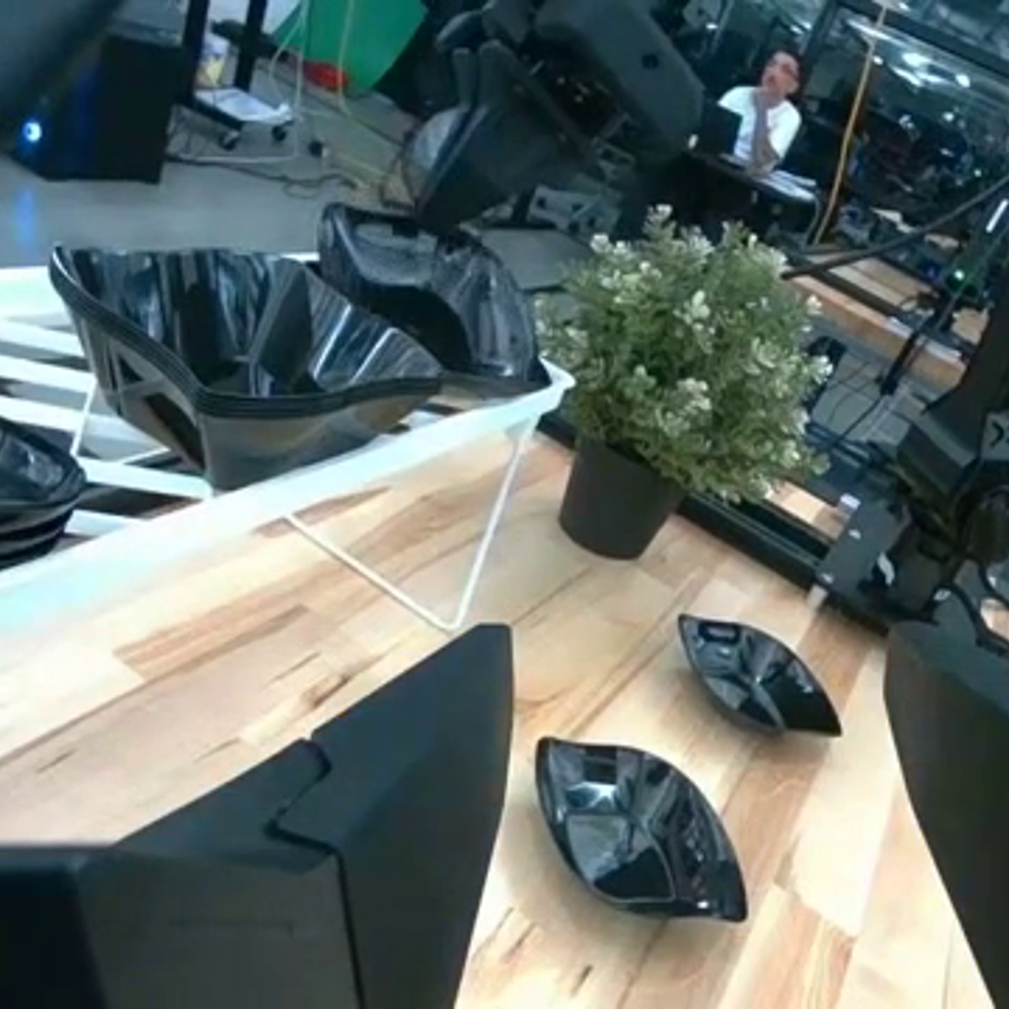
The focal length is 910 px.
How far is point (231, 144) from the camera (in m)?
3.921
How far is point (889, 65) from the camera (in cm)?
361.2
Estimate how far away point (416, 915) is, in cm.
7.3
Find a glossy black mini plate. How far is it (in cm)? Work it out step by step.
Position in the image: (632, 822)
Endpoints: (544, 819), (731, 843)
Apparent size = √((731 - 544)² + (843 - 819)²) = 189 px
Physical size ≈ 8.3 cm
Depth = focal length · physical size / apparent size = 910 · 8.3 / 189 = 40.0 cm
